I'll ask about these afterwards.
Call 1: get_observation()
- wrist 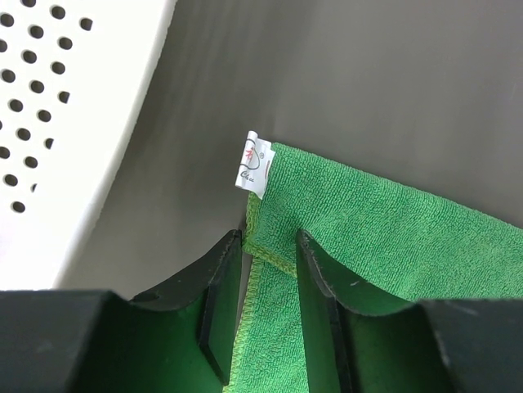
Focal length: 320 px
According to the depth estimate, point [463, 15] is 14.8 cm from the camera.
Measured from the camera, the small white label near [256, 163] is 14.9 cm away.
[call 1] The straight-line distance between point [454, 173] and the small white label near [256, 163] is 10.0 cm.
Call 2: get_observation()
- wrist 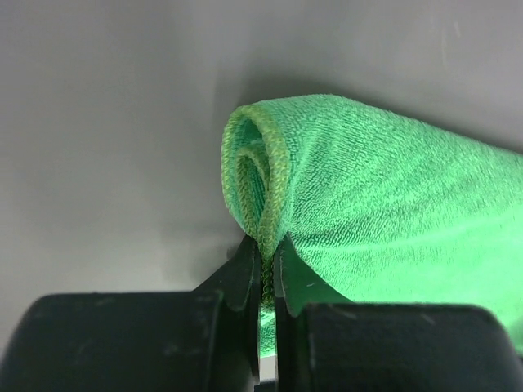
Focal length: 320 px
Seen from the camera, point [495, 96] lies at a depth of 14.1 cm.
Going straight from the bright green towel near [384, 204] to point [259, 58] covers 8.2 cm.
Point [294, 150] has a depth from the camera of 11.6 cm.
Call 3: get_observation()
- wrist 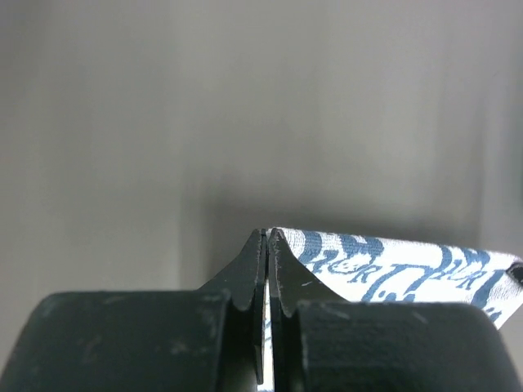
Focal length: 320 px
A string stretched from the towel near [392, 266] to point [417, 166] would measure 11.4 cm.
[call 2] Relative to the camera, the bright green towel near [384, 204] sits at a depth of 14.4 cm.
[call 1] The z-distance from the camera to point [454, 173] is 15.9 cm.
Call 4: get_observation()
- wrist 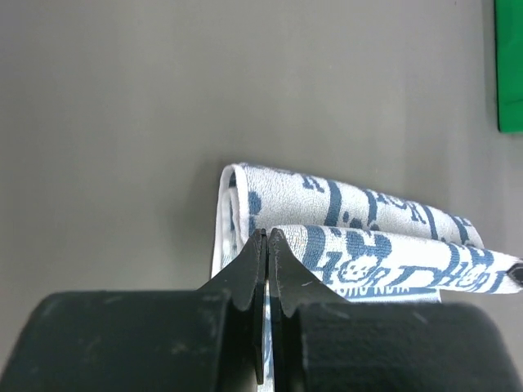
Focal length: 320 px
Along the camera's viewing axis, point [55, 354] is 3.1 cm out.
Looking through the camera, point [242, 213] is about 17.4 cm away.
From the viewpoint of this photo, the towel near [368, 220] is 22.7 cm away.
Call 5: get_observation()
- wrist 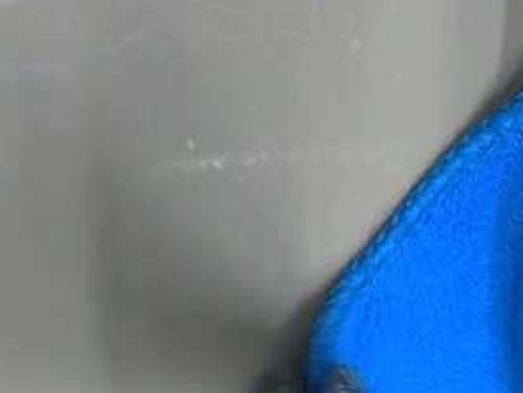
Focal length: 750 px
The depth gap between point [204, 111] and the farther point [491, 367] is 3.7 cm.
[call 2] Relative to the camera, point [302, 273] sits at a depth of 9.2 cm.
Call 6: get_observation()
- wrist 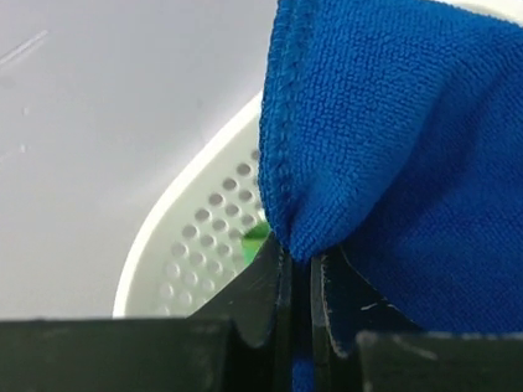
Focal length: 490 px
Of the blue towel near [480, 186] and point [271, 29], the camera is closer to the blue towel near [480, 186].
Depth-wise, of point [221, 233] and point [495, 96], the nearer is point [495, 96].
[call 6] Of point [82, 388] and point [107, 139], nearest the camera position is point [82, 388].
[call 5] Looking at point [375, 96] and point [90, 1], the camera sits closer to point [90, 1].
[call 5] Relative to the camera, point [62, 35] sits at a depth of 11.1 cm.
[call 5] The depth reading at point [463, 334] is 15.4 cm.
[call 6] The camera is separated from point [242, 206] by 27.9 cm.
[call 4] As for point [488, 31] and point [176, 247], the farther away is point [488, 31].
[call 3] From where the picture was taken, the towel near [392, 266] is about 19.3 cm away.
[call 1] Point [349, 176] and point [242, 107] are 6.0 cm apart.
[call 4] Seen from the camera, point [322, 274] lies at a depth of 16.9 cm.
